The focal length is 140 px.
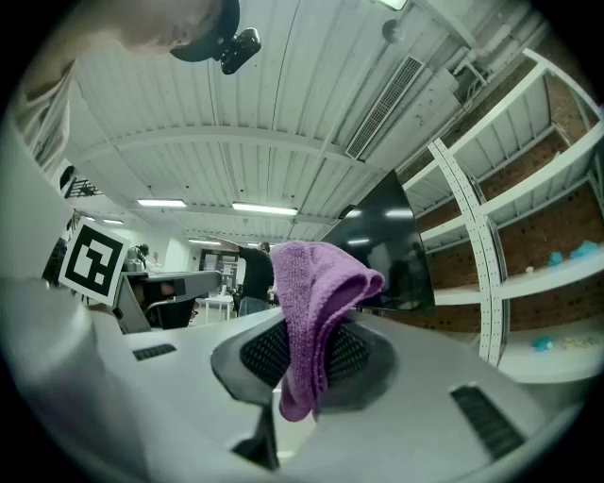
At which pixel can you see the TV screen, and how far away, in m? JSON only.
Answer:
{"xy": [392, 250], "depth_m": 0.665}

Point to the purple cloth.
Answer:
(311, 302)

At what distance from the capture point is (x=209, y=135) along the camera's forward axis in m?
1.256

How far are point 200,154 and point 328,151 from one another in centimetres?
185.7

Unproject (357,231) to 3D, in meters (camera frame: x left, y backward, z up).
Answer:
(-0.365, -0.955, 0.050)

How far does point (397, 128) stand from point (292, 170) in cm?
156.2

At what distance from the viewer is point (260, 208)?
249.4 centimetres

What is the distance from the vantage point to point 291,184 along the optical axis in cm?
246.1

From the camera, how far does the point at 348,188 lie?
8.350 feet

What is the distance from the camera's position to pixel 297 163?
79.15 inches

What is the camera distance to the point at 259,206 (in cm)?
243.7

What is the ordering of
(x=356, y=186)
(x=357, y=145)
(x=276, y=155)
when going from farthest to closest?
1. (x=356, y=186)
2. (x=276, y=155)
3. (x=357, y=145)

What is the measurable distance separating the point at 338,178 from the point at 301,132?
41.13 inches

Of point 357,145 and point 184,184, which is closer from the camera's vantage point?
point 357,145

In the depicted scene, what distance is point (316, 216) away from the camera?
3600 mm

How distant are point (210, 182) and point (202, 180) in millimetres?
163

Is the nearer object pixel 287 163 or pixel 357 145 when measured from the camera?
pixel 357 145

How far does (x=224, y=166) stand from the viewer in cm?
195.3

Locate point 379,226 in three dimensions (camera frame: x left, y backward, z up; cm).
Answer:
(-42.3, -74.6, 6.7)
